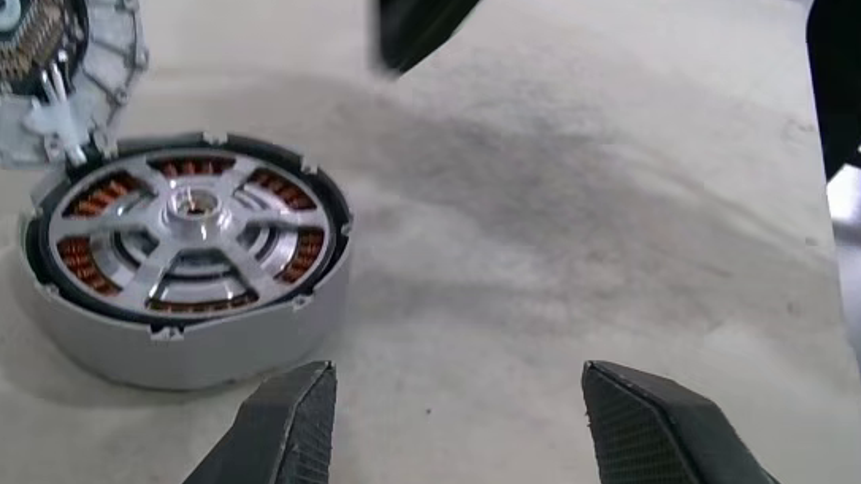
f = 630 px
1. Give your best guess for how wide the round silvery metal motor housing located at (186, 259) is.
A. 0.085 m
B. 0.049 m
A
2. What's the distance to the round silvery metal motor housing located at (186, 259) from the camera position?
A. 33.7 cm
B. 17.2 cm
B
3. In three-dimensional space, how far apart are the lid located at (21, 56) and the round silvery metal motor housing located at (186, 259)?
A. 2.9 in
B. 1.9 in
A
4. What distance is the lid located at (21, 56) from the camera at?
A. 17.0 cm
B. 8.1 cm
A
